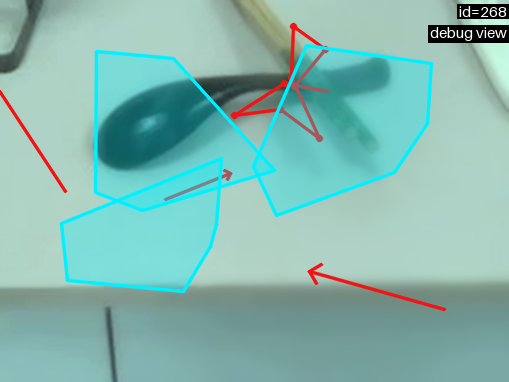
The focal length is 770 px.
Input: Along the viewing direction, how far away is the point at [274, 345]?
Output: Approx. 40.5 centimetres.
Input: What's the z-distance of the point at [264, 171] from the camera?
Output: Approx. 38.5 centimetres.
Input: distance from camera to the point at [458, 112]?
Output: Approx. 42.9 centimetres.
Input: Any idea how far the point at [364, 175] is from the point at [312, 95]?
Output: Approx. 4.8 centimetres.
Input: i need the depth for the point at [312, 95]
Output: Approx. 39.5 centimetres.
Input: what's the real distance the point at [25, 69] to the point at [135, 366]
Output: Approx. 17.5 centimetres.
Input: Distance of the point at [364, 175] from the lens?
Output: Approx. 39.0 centimetres.
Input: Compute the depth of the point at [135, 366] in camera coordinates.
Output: Approx. 41.4 centimetres.
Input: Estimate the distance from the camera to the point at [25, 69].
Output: Approx. 42.0 centimetres.
